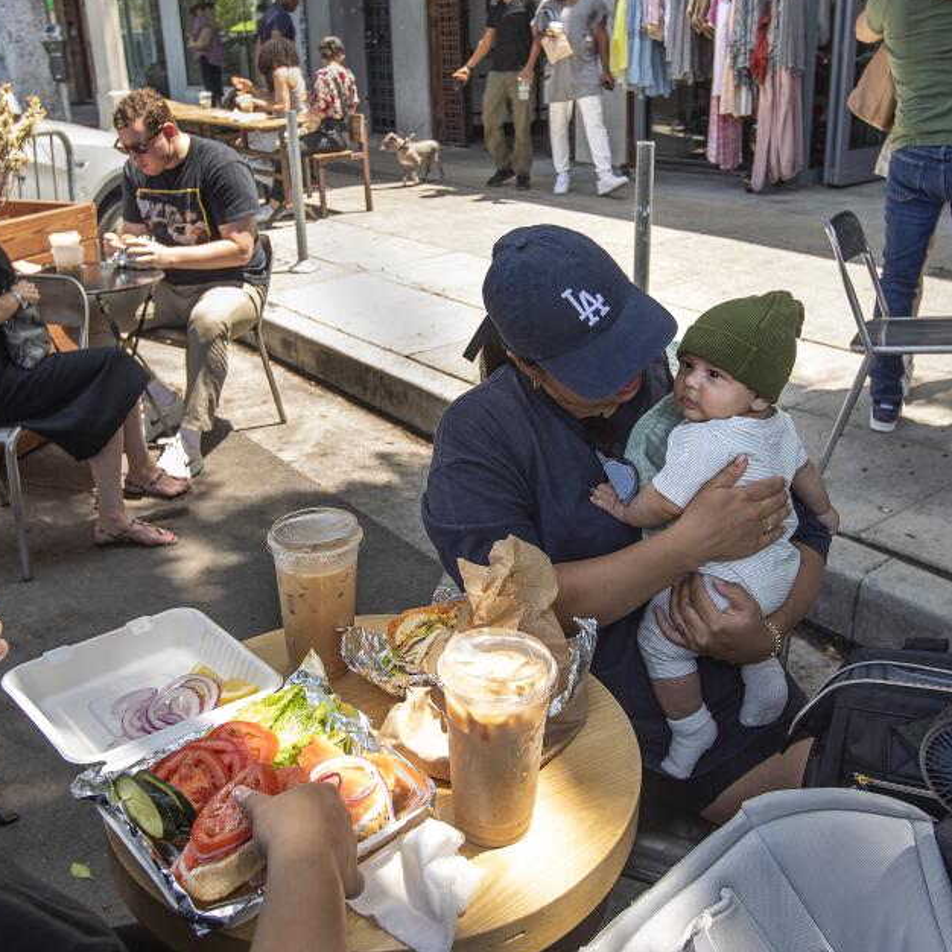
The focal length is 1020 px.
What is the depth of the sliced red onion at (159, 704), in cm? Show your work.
Endpoints: (114, 723), (222, 684)
True span ~ 18.2 cm
Span in pixels = sqrt((222 - 114)**2 + (723 - 684)**2) = 115 px
Depth = focal length * true span / span in pixels = 1020 * 18.2 / 115 = 161.4 cm
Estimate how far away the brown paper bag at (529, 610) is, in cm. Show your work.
Endpoints: (457, 561), (571, 741)
True span ~ 30.8 cm
Span in pixels = sqrt((571 - 457)**2 + (741 - 561)**2) = 213 px
Depth = focal length * true span / span in pixels = 1020 * 30.8 / 213 = 147.5 cm
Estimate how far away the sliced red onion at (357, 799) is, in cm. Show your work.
Endpoints: (330, 758), (385, 826)
True span ~ 11.5 cm
Span in pixels = sqrt((385 - 330)**2 + (826 - 758)**2) = 87 px
Depth = focal length * true span / span in pixels = 1020 * 11.5 / 87 = 134.8 cm
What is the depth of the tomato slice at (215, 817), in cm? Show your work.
Endpoints: (250, 766), (213, 863)
True span ~ 12.2 cm
Span in pixels = sqrt((250 - 213)**2 + (863 - 766)**2) = 104 px
Depth = focal length * true span / span in pixels = 1020 * 12.2 / 104 = 119.7 cm
